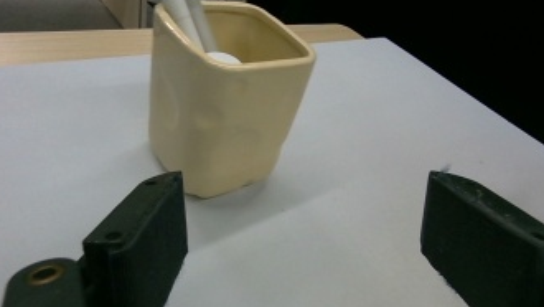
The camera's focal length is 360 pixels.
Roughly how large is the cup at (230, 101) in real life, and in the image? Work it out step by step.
Real size: about 13.4 cm
Opposite edges: (225, 192), (236, 2)
Size in the image = sqrt((236 - 225)^2 + (192 - 2)^2) = 190 px
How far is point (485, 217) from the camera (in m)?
0.077
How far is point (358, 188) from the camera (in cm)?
32.0
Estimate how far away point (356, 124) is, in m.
0.401
